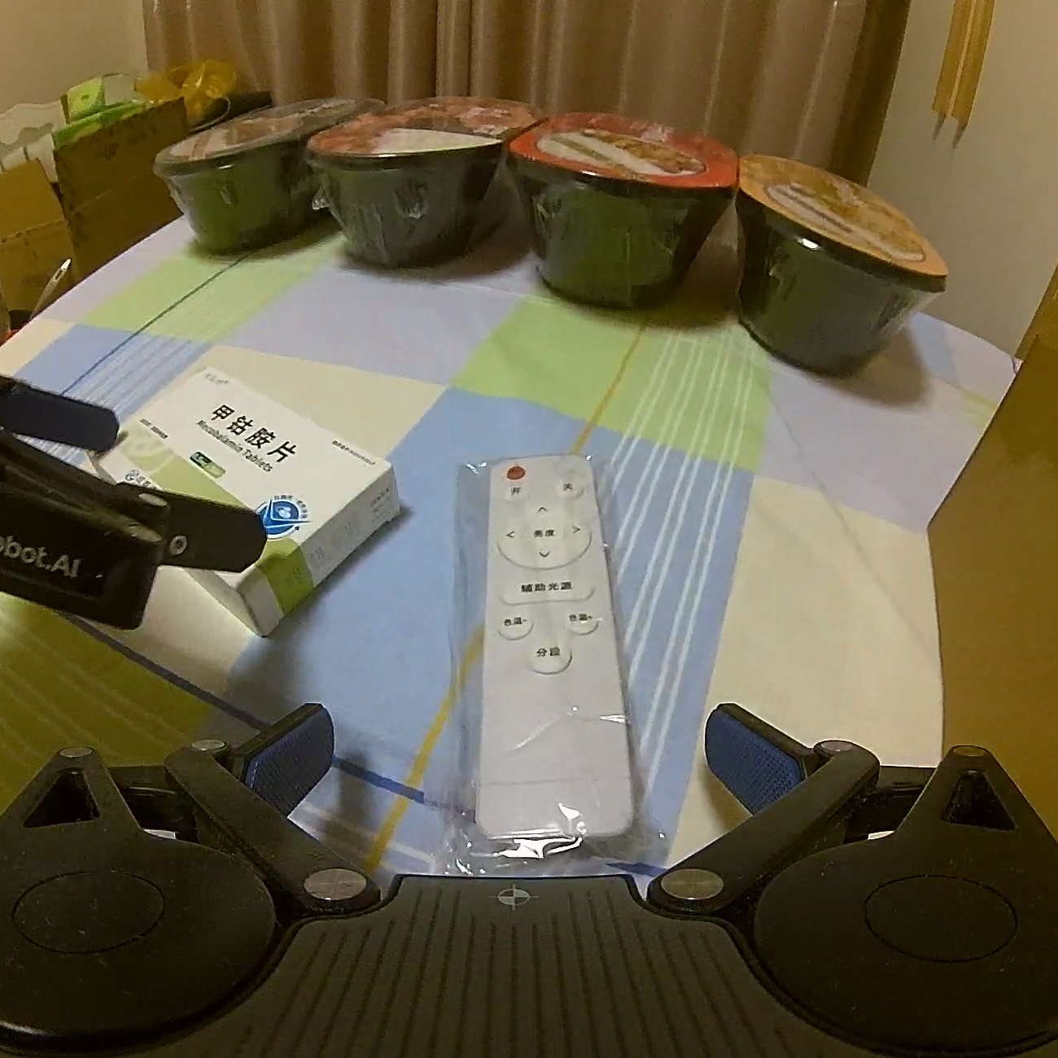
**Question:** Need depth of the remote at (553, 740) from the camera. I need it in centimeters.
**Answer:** 15

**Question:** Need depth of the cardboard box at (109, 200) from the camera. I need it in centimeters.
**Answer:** 76

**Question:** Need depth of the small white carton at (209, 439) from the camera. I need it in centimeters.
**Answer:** 21

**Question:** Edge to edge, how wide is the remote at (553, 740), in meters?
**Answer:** 0.04

